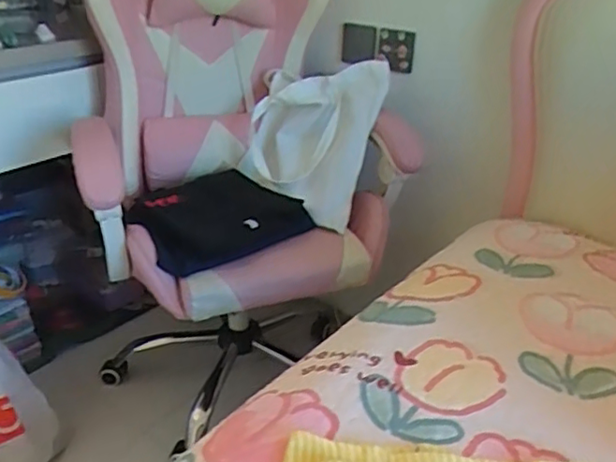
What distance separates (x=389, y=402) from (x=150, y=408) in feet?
2.55

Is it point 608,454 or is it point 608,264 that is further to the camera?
point 608,264

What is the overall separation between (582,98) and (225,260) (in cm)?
71.8

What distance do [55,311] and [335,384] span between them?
1069mm

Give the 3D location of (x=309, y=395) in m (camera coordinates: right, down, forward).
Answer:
(0.002, 0.192, 0.717)

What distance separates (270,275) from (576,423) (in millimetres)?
537

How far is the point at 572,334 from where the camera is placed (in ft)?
2.76

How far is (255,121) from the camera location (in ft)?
4.50

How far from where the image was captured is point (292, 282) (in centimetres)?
107.3

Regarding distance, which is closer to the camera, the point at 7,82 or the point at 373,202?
the point at 7,82

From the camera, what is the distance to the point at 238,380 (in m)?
1.36

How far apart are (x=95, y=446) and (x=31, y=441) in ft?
0.57

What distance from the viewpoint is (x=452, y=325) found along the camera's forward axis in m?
0.84

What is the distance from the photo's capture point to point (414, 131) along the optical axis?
4.263 ft

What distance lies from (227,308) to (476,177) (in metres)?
0.60

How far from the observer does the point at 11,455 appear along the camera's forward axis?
3.631 feet

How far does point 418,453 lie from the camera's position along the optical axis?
0.64 m

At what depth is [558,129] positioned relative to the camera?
1178mm

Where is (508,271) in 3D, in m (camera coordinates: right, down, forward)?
(0.323, 0.065, 0.985)

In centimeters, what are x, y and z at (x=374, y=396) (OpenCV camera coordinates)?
(7.8, 19.5, 72.3)

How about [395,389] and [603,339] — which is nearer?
[395,389]

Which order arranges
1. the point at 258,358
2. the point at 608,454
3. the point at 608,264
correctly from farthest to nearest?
the point at 258,358
the point at 608,264
the point at 608,454

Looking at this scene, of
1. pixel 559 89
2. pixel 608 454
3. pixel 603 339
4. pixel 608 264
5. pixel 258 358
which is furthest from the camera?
pixel 258 358
